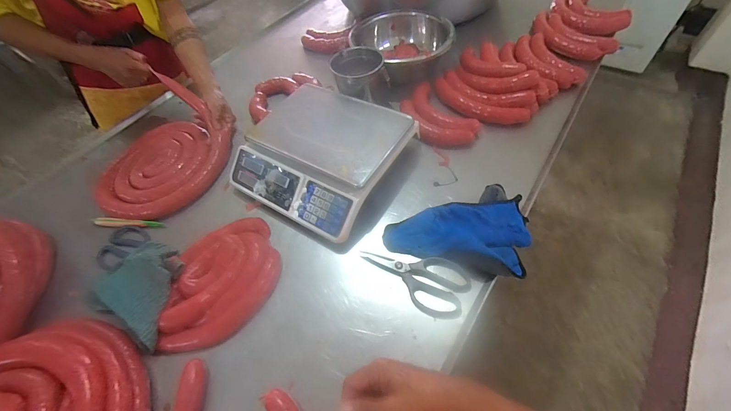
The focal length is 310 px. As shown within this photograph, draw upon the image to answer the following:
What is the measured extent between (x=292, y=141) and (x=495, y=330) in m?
1.057

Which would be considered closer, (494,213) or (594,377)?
(494,213)

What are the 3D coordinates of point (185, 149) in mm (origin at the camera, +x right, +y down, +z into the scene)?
(-457, -142, 797)

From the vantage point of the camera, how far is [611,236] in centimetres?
146.7

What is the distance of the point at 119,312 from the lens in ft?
1.819

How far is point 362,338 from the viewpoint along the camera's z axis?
21.06 inches

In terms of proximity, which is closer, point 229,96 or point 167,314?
point 167,314

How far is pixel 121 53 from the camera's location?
78.8 centimetres

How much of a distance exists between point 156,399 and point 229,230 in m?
0.303

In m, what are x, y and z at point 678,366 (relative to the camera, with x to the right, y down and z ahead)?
(1.052, 0.542, 1.052)

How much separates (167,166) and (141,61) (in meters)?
0.289

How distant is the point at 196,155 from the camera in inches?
30.88

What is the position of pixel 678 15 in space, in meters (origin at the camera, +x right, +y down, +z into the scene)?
(1.658, -1.006, 1.661)

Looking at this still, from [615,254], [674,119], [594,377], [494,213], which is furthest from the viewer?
[674,119]

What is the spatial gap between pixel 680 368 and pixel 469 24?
1357 mm

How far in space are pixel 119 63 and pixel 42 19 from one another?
0.197 meters

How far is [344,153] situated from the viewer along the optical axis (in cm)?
65.2

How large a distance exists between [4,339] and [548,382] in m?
1.474

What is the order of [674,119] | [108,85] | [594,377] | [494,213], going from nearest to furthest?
1. [494,213]
2. [108,85]
3. [594,377]
4. [674,119]

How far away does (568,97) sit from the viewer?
82.4 cm

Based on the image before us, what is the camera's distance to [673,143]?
1.766 meters

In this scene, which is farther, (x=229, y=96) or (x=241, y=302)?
(x=229, y=96)

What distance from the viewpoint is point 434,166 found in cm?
72.2
